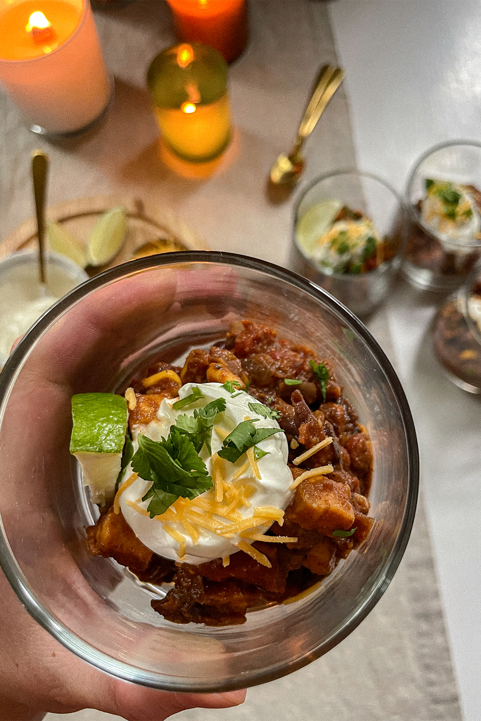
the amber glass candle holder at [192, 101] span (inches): 3.1
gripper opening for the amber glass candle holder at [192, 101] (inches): 1.9
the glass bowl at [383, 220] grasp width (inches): 2.9
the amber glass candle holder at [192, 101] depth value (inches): 23.0
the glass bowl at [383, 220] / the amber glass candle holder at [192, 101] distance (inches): 6.0
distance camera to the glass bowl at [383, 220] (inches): 24.3
